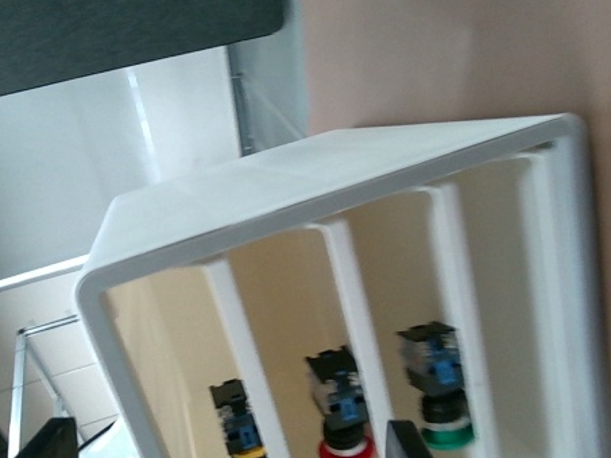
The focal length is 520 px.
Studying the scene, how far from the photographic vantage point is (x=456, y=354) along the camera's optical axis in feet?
1.110

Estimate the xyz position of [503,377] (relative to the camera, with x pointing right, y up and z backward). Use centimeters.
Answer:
(13.7, -10.4, -36.9)

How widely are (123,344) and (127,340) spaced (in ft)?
0.038

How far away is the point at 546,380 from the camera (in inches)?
14.54

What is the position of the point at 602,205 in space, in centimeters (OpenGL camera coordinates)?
(17.5, 1.4, -32.2)

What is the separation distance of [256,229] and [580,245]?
0.202m

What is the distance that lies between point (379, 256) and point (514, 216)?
9.2 centimetres

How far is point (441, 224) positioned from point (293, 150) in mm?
255

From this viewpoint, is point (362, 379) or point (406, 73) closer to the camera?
point (362, 379)

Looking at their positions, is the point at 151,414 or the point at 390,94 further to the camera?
the point at 390,94

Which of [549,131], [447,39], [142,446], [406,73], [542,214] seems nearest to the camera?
[142,446]

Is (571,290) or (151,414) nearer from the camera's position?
(151,414)

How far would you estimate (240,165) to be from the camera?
20.53 inches

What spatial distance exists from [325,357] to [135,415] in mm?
130

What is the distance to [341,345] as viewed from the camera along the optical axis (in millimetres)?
349

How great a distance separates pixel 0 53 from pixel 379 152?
2.588 m

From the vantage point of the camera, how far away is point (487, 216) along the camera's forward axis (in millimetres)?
335

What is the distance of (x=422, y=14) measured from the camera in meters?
0.439

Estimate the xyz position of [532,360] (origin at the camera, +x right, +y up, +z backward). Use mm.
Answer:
(159, -93, -376)

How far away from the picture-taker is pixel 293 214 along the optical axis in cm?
26.5

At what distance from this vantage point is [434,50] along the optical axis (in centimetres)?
43.7

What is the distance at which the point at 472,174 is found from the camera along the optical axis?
319 mm

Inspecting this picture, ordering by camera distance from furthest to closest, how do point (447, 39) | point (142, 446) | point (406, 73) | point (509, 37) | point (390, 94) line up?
1. point (390, 94)
2. point (406, 73)
3. point (447, 39)
4. point (509, 37)
5. point (142, 446)
